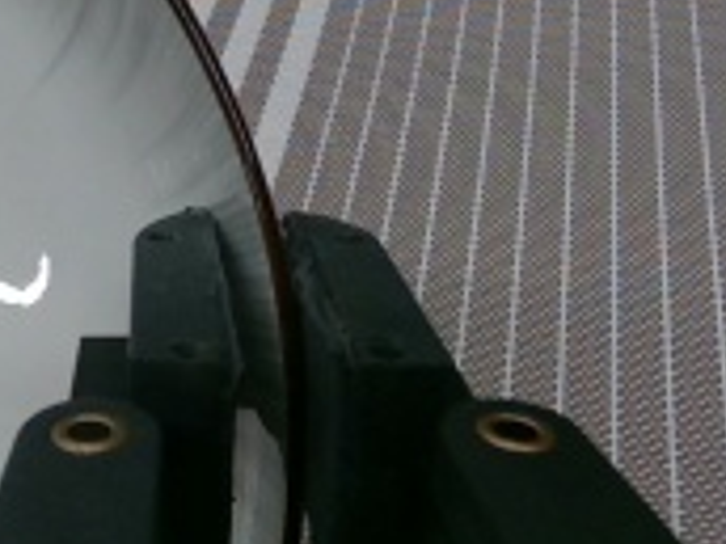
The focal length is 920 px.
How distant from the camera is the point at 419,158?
305mm

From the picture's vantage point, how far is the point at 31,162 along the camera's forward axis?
11.6 cm

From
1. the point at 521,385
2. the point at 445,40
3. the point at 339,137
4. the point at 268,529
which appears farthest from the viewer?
the point at 445,40

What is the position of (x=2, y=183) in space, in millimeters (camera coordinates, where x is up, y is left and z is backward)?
(12, 49, -120)

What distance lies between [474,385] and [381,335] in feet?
0.584

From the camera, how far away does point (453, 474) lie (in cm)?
6.9

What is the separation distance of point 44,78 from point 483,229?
191 mm

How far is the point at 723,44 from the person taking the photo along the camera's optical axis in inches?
13.24

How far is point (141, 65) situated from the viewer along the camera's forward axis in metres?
0.101

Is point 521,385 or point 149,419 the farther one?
point 521,385

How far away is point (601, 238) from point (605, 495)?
0.737 ft

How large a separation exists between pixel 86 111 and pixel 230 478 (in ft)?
0.180

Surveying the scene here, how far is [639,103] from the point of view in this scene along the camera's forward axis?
0.319m

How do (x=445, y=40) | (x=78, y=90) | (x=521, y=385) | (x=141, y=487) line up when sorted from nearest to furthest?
(x=141, y=487) → (x=78, y=90) → (x=521, y=385) → (x=445, y=40)

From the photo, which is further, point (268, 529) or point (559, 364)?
point (559, 364)

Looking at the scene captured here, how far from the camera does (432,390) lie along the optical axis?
0.076 meters

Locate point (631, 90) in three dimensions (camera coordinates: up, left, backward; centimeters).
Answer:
(6.0, -8.6, -32.3)

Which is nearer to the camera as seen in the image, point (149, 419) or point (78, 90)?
point (149, 419)

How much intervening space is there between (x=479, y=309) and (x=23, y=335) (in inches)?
6.57

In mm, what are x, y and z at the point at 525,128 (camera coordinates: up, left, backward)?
(47, -51, -313)

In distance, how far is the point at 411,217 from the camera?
0.950ft

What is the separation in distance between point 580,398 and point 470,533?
191mm

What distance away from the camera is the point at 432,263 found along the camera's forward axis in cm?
27.9
